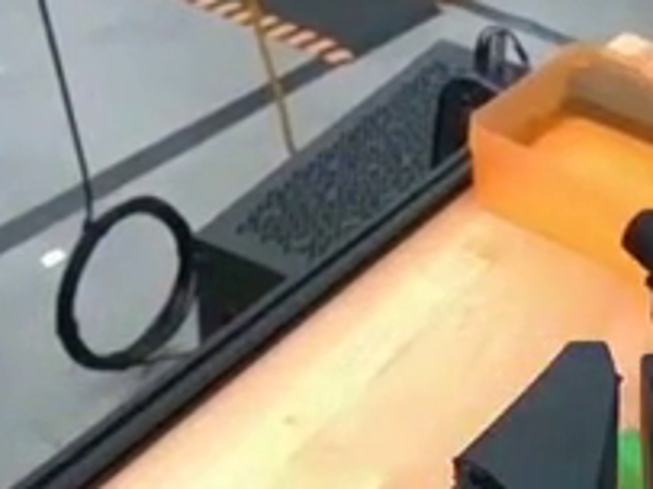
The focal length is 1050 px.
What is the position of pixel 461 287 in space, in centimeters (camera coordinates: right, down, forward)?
(9.1, 2.9, 68.9)

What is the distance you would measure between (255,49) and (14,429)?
4.327 ft

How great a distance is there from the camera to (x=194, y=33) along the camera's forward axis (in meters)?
2.80

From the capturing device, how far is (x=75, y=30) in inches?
109.90

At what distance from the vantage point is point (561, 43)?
2842 millimetres

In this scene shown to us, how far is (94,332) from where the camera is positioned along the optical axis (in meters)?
1.77

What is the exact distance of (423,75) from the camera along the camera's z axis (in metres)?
1.49

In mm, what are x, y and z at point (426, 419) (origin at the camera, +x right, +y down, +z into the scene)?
(59, 100, 596)

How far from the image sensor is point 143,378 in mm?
1796

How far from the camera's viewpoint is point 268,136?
7.901 ft

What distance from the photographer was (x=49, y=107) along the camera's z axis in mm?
2485

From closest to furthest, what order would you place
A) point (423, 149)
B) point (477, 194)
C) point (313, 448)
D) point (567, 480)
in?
1. point (567, 480)
2. point (313, 448)
3. point (477, 194)
4. point (423, 149)

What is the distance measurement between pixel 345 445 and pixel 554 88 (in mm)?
377

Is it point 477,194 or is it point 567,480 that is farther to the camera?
point 477,194

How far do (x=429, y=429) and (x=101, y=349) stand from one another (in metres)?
1.23

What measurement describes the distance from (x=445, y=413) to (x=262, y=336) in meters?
0.12

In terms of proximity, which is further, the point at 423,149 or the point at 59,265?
the point at 59,265

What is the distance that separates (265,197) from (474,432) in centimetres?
69.9

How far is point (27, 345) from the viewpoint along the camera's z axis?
73.34 inches

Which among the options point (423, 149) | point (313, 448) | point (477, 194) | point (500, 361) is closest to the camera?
point (313, 448)

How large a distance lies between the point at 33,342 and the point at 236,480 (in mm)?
1379

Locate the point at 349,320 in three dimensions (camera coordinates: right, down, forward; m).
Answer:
(0.017, 0.047, 0.661)
